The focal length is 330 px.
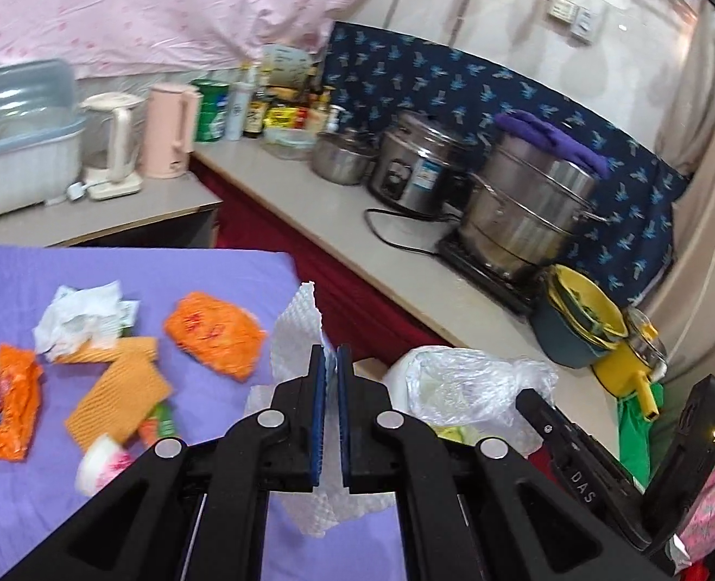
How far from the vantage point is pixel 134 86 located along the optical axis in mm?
639

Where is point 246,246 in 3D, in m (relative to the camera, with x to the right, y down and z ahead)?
(-0.318, -0.125, 0.915)

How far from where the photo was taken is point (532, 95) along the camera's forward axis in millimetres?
774

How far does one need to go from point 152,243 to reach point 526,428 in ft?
2.605

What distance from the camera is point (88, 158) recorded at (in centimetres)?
55.8

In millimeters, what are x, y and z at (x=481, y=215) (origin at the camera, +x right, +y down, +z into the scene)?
(275, -160, 688)

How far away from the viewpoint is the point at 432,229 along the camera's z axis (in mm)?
906

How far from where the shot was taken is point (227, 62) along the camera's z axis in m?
0.853

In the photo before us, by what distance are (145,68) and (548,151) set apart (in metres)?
1.013

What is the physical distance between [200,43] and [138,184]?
19.66 inches

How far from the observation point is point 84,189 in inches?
21.10

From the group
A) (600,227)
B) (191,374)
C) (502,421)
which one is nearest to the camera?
(502,421)

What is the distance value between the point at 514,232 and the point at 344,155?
1.640 ft

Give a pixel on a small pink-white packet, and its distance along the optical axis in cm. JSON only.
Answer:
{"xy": [105, 465], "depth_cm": 19.0}

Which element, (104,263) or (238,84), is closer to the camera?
(104,263)

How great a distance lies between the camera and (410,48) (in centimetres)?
90.7

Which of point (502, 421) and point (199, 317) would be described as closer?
point (502, 421)

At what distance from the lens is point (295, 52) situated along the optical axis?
101.3cm

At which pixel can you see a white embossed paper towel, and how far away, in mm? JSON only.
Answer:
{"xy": [296, 327], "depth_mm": 138}
